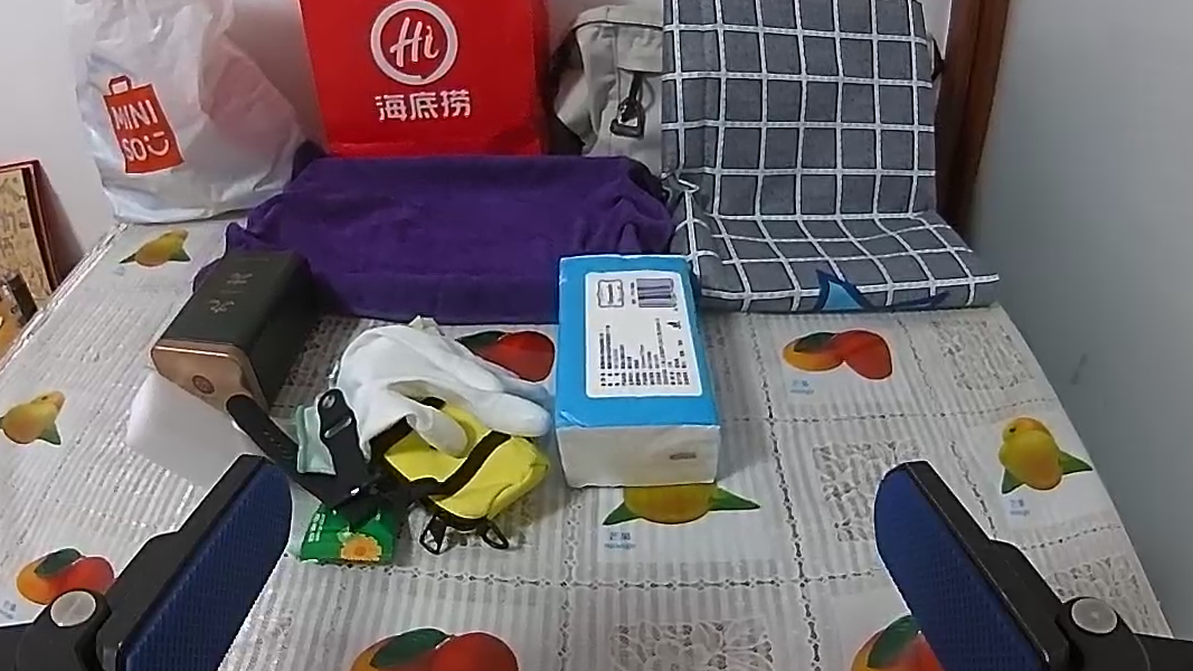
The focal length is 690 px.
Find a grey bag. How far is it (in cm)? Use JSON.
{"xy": [611, 57], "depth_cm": 63.3}
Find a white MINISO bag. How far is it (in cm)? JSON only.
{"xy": [188, 132], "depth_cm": 56.8}
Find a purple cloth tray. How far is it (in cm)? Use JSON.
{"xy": [448, 238], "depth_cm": 60.3}
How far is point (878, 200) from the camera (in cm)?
60.3
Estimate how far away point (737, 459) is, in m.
0.401
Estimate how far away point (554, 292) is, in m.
0.499
